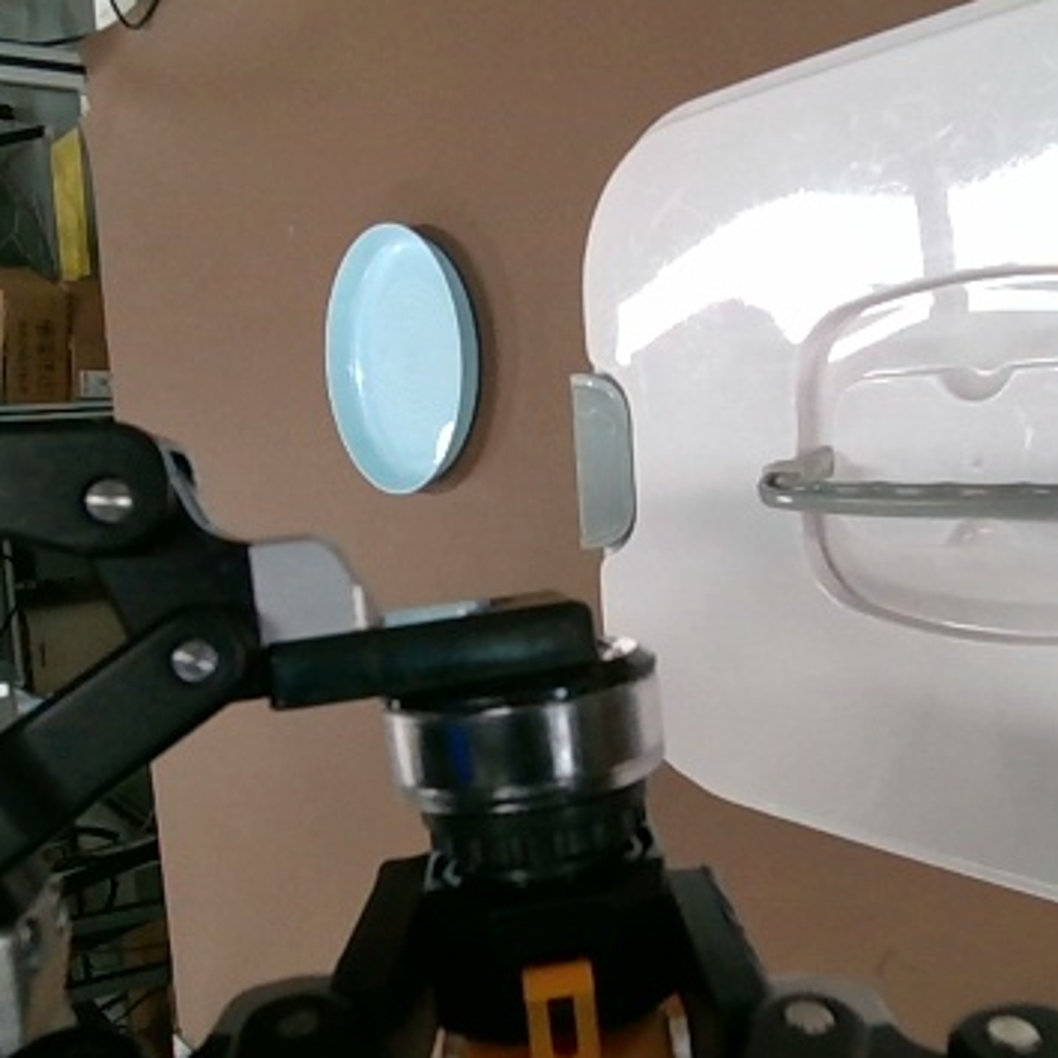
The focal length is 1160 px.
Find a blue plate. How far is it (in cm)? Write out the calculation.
Pixel: (401, 333)
Edge pixels: (401, 225), (401, 491)
Apparent size = 491 - 225 = 266 px
Physical size ~ 18.1 cm
Distance = focal length * physical size / apparent size = 1160 * 18.1 / 266 = 78.9 cm
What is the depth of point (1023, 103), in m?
0.288
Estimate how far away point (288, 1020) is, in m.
0.116
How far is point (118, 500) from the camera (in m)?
0.131
